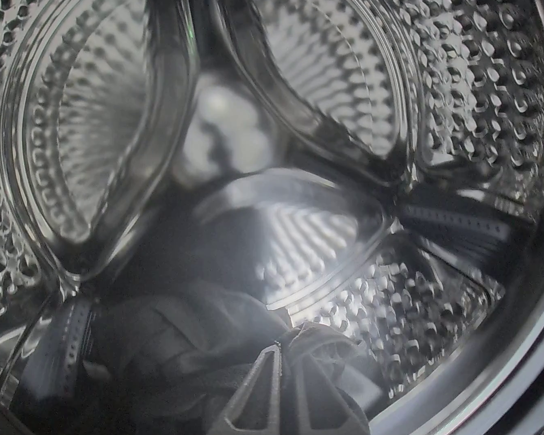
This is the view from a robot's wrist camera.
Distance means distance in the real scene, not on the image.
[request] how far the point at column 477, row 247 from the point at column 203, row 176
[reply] 10.4 inches
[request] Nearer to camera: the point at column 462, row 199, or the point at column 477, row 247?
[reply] the point at column 477, row 247
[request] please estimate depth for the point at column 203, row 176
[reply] 7.6 inches
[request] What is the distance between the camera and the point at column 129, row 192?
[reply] 7.1 inches
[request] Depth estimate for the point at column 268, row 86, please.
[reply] 6.9 inches
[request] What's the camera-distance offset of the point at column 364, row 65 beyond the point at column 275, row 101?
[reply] 1.7 inches
